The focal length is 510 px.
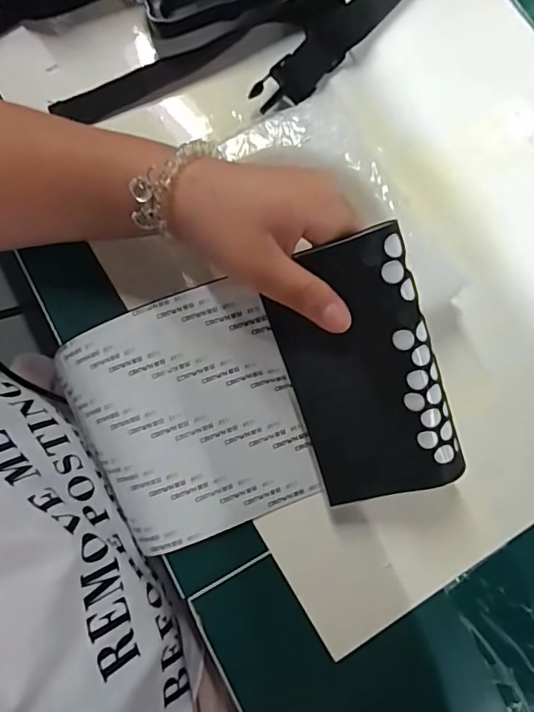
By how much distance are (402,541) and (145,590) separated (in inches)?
5.83

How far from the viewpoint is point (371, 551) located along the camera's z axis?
0.293 m

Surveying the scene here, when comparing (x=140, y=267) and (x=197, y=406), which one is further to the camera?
(x=140, y=267)

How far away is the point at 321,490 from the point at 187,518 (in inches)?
3.11

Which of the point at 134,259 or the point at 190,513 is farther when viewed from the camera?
the point at 134,259

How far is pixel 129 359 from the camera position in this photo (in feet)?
0.947

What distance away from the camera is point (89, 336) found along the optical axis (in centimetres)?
29.6

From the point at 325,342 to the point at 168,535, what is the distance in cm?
14.2

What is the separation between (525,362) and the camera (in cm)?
31.3

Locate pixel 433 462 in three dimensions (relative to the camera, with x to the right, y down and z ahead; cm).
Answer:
(8.6, 5.5, 26.0)

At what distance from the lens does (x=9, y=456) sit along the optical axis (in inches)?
10.55

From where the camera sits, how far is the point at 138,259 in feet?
1.065

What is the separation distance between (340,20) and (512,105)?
131 mm

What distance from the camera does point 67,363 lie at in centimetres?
31.4

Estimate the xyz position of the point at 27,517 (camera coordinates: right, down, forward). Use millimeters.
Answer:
(-112, 76, 240)

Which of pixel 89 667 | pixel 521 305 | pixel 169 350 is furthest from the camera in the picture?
pixel 521 305

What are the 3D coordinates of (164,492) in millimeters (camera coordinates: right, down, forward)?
(-58, 78, 289)

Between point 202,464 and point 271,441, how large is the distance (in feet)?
0.136

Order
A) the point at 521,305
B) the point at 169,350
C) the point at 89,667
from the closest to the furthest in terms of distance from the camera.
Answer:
the point at 89,667
the point at 169,350
the point at 521,305

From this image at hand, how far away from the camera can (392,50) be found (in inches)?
14.06

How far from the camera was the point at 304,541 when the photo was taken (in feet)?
0.968

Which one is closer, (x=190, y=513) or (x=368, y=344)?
(x=368, y=344)

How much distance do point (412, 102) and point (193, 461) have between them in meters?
0.281
